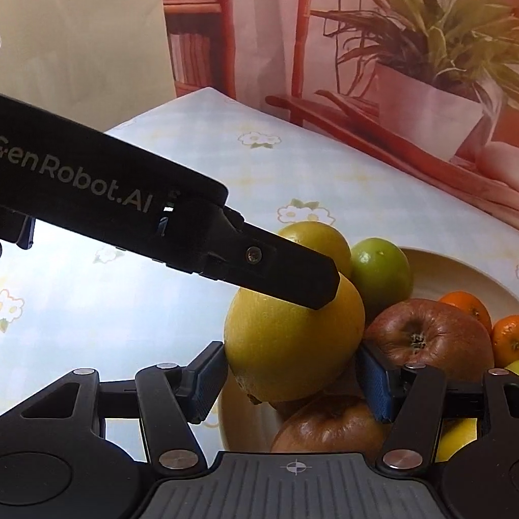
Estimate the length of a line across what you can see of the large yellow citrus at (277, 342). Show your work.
Real size ≈ 4.8 cm
Edges: (225, 350), (362, 331)
Size in pixels = √((362 − 225)² + (350 − 331)²) = 138 px
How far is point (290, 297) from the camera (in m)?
0.113
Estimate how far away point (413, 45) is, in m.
0.358
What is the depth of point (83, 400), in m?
0.070
